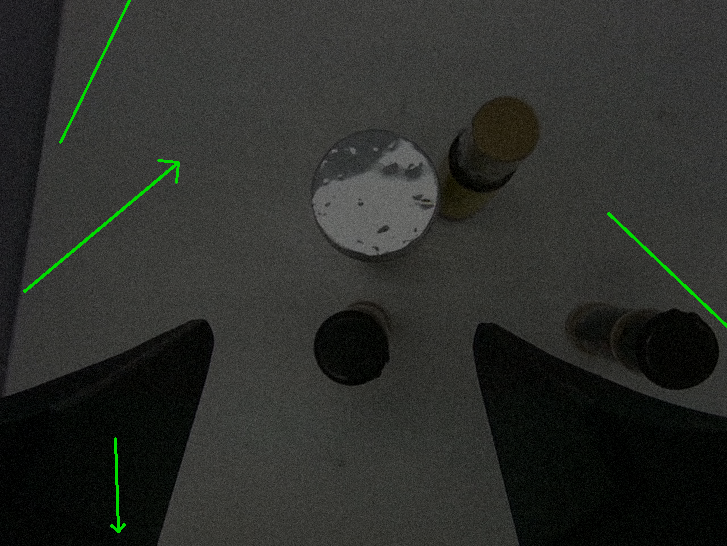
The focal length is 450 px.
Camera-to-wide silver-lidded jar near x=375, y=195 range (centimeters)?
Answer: 18.8 cm
